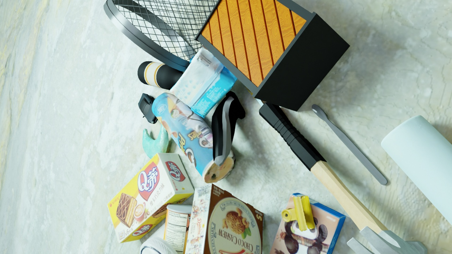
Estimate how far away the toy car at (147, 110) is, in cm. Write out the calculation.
Opposite edges: (145, 93), (149, 122)
Physical span parallel to the image plane ≈ 7.3 cm
Span in the image = √((149 - 145)² + (122 - 93)²) = 29 px
Focal length ≈ 320 px
Depth = focal length · physical span / span in the image = 320 · 7.3 / 29 = 80.6 cm
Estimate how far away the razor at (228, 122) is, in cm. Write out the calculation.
Opposite edges: (237, 97), (212, 155)
Physical span parallel to the image plane ≈ 11.9 cm
Span in the image = √((237 - 212)² + (155 - 97)²) = 63 px
Depth = focal length · physical span / span in the image = 320 · 11.9 / 63 = 60.4 cm
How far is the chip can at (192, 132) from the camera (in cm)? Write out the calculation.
Opposite edges: (161, 94), (224, 177)
Physical span parallel to the image plane ≈ 22.1 cm
Span in the image = √((224 - 161)² + (177 - 94)²) = 104 px
Depth = focal length · physical span / span in the image = 320 · 22.1 / 104 = 68.0 cm
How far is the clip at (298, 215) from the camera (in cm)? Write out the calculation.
Opposite edges: (301, 196), (301, 231)
Physical span parallel to the image plane ≈ 5.5 cm
Span in the image = 231 - 196 = 35 px
Depth = focal length · physical span / span in the image = 320 · 5.5 / 35 = 50.3 cm
